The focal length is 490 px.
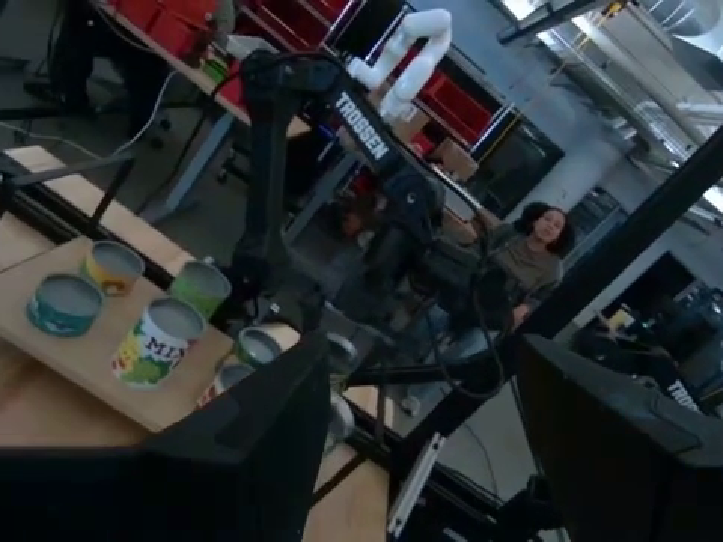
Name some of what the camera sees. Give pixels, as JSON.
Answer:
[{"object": "person", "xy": [543, 243]}]

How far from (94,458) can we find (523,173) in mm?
4935

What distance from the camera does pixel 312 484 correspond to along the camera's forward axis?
0.297 feet

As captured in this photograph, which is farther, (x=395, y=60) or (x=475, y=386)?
(x=395, y=60)

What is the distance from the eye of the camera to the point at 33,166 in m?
0.765

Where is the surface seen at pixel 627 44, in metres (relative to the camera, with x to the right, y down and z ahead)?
(2.100, -1.791, 3.727)

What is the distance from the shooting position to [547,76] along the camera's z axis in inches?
171.15

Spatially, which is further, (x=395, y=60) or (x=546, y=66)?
(x=546, y=66)

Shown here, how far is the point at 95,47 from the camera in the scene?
2571 millimetres

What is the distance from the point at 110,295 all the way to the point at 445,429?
492mm

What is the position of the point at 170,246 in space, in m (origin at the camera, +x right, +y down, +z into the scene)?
(-0.321, -0.042, 0.841)

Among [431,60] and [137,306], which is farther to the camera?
[431,60]

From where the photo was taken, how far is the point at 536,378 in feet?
0.301

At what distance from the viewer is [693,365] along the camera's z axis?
166.38 inches

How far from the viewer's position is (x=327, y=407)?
99mm

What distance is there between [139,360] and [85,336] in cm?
8.0

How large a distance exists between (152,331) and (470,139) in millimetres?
4147

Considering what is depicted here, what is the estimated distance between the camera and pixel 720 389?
155.76 inches
